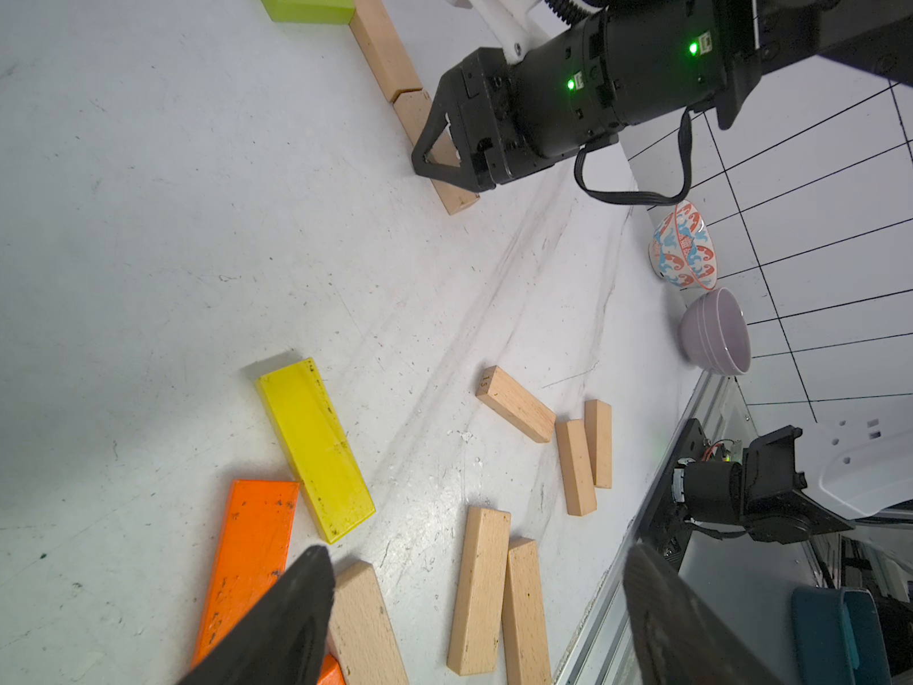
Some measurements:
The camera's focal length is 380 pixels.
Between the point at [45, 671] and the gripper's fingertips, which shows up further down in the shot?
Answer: In the shot, the point at [45, 671] appears further down.
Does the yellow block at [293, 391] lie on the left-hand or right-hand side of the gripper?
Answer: Confirmed: left.
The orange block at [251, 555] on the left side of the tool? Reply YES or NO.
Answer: YES
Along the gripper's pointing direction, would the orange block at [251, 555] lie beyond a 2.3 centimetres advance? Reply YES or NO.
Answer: YES
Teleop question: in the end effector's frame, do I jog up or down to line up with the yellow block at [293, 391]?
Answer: To aim directly at the yellow block at [293, 391], the end effector must shift, in its own frame, down.
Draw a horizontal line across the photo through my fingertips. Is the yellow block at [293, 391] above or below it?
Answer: In the photo, the yellow block at [293, 391] is above the fingertips.
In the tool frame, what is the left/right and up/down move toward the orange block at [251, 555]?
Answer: Go 10.0 centimetres to the left and 7.3 centimetres down.
